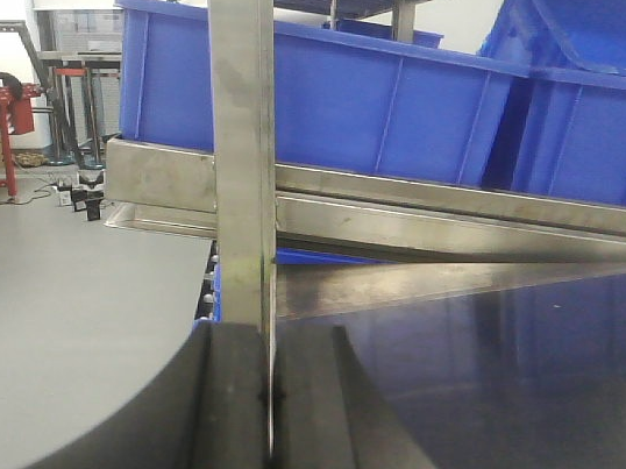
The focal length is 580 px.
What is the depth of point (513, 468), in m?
0.301
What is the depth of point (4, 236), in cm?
286.9
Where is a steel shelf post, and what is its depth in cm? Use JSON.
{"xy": [242, 150], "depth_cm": 59.1}
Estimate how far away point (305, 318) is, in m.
0.495
